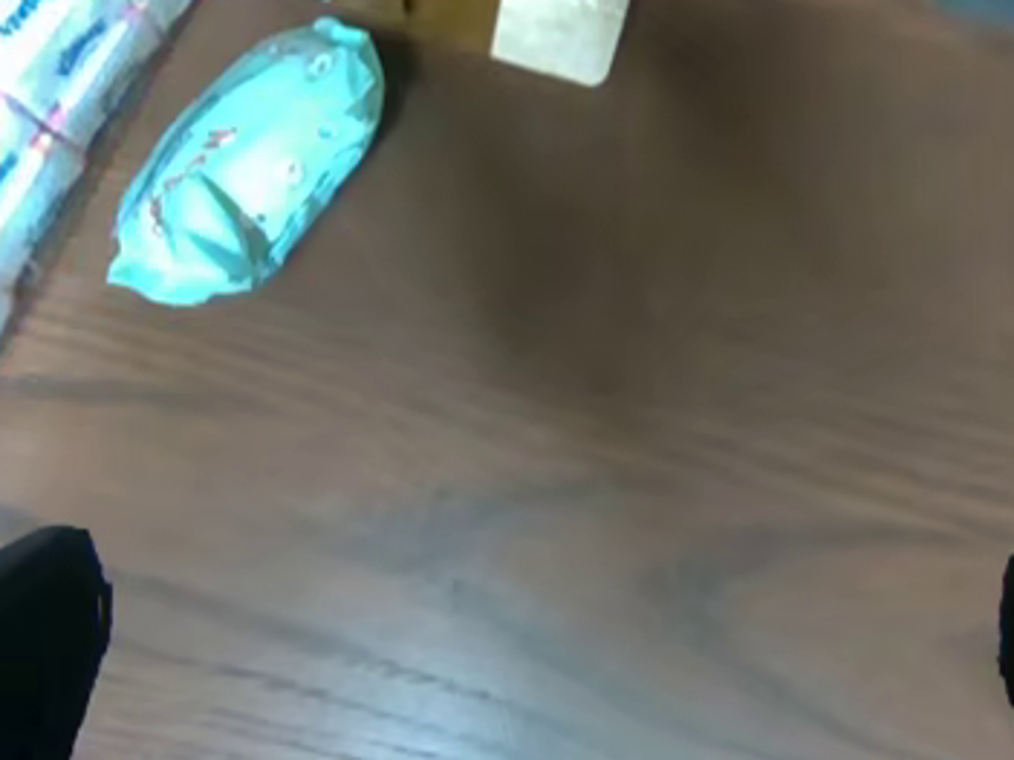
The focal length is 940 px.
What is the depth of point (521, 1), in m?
0.34
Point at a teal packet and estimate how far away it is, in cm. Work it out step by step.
Pixel: (249, 163)
Opposite edges: (148, 297), (355, 26)
Span in pixels = √((355 - 148)² + (297 - 26)²) = 341 px
Physical span ≈ 11.4 cm
Distance = focal length · physical span / span in pixels = 940 · 11.4 / 341 = 31.4 cm
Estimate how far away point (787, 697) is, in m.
0.30
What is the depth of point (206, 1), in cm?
36.6
